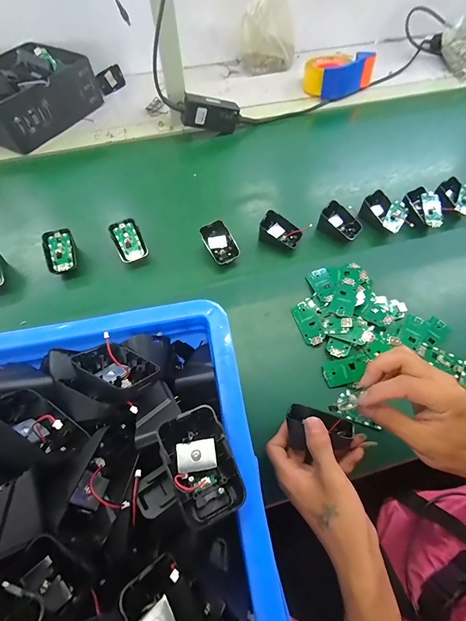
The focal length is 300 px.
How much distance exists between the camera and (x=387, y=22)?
0.969m

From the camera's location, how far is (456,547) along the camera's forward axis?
361 millimetres

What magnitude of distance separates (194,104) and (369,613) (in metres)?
0.743

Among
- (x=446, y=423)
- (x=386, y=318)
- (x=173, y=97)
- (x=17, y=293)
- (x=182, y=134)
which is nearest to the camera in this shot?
(x=446, y=423)

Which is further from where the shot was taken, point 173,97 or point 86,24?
point 86,24

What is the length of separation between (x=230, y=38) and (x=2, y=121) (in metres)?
0.591

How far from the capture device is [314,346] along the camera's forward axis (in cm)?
41.2

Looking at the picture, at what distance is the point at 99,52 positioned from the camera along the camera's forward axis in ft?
2.388

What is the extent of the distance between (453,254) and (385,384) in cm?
35.6

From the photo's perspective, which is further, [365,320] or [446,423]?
[365,320]

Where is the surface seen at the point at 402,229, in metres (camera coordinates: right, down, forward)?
(0.288, -0.139, 0.505)

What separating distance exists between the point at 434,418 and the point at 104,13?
1.002 meters

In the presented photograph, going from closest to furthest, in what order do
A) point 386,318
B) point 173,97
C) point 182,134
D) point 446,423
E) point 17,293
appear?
1. point 446,423
2. point 386,318
3. point 17,293
4. point 173,97
5. point 182,134

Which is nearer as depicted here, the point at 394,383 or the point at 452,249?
the point at 394,383

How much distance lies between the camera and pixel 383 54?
0.873m

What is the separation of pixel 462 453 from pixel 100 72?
3.348 feet

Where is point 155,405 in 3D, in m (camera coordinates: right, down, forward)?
(-0.066, 0.082, 0.254)

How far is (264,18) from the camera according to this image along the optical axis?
2.166ft

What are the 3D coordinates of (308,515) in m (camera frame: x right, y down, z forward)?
(0.070, 0.190, 0.275)

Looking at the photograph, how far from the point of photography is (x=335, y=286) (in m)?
0.437

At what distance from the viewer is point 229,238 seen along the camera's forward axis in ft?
1.570

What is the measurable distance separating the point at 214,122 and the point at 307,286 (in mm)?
413

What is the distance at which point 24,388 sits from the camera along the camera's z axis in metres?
0.234
